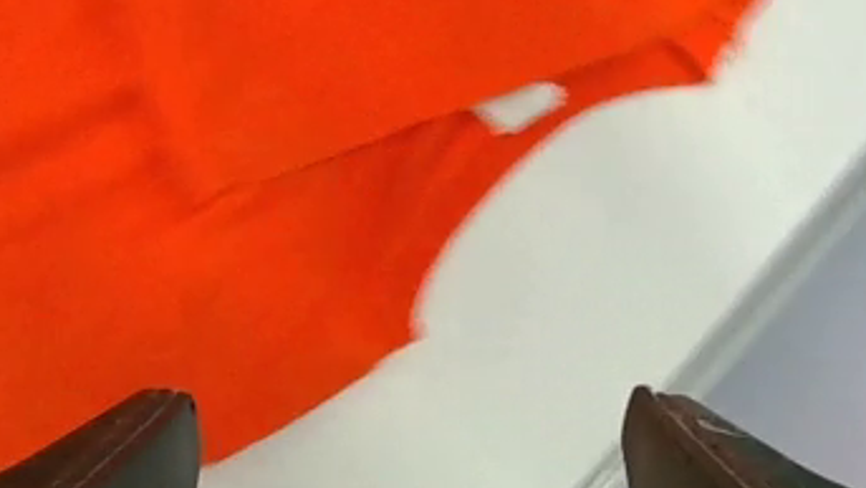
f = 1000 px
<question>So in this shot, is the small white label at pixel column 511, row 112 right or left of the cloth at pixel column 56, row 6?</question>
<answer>Right</answer>
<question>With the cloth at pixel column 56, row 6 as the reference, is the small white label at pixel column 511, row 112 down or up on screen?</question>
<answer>Down</answer>
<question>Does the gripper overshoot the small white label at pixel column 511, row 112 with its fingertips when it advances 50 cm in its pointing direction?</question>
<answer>Yes</answer>
